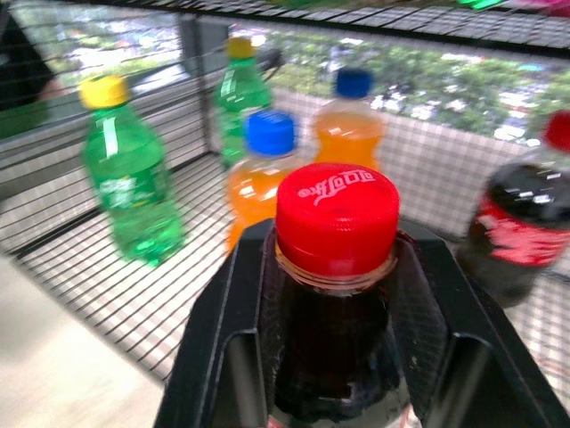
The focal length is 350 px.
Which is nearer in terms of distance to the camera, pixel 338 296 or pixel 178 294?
pixel 338 296

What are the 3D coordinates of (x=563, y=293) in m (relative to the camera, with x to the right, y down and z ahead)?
(0.236, 0.069, 0.290)

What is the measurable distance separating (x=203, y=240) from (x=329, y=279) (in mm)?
296

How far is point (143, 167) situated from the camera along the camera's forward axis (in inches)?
11.50

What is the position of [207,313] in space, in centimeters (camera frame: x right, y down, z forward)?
(-1.3, 1.8, 6.2)

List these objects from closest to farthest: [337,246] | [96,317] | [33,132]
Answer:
[337,246] < [96,317] < [33,132]

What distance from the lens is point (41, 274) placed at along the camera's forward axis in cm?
31.6

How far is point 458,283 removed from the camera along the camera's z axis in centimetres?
6.5

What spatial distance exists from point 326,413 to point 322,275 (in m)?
0.039

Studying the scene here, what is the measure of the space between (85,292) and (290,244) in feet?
0.949

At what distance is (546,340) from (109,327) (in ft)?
1.087

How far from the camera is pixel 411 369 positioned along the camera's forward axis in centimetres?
7.1

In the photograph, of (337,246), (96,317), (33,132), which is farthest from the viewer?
(33,132)

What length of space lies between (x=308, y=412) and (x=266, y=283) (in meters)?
0.044

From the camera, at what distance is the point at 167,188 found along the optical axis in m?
0.335

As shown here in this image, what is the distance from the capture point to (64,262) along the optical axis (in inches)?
12.90

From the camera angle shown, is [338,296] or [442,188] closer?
[338,296]

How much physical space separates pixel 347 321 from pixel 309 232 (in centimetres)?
2.4

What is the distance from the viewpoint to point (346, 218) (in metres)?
0.068

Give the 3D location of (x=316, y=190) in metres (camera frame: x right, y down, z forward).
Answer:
(0.008, -0.005, 0.076)

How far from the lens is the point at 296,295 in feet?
0.261

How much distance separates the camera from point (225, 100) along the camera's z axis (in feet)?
1.222

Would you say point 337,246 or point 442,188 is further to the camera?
point 442,188
